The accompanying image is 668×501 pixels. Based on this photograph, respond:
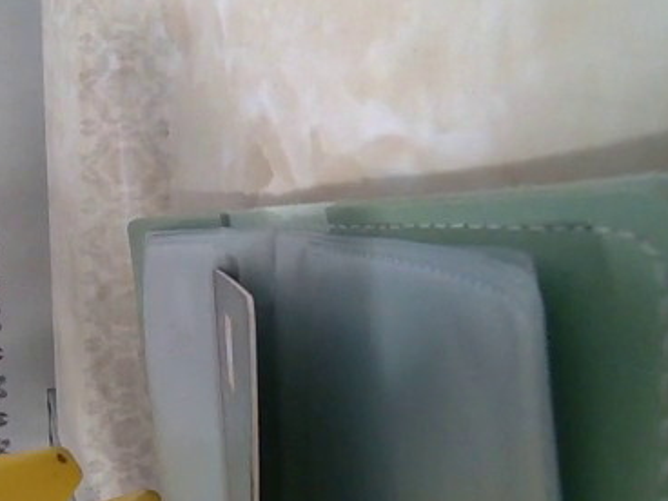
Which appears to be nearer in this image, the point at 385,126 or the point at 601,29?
the point at 601,29

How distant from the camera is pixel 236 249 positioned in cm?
13.0

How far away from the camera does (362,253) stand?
0.097m

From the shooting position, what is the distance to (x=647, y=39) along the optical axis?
0.200 feet

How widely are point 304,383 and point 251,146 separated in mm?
48

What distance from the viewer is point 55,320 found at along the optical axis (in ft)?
1.515

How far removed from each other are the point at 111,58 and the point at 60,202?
0.578 ft

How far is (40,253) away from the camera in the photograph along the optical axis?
531 millimetres

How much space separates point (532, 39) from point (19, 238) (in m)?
0.517

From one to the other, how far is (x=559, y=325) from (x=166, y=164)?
5.74 inches

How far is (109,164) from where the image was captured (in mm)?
262

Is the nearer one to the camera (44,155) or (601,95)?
(601,95)

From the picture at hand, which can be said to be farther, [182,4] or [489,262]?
[182,4]

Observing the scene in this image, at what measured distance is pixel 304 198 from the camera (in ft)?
0.386

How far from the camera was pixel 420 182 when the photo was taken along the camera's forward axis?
8.9 centimetres

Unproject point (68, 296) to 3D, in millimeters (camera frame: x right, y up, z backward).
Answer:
(-153, -26, -396)

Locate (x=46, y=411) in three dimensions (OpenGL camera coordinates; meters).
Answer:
(-0.240, -0.134, -0.565)
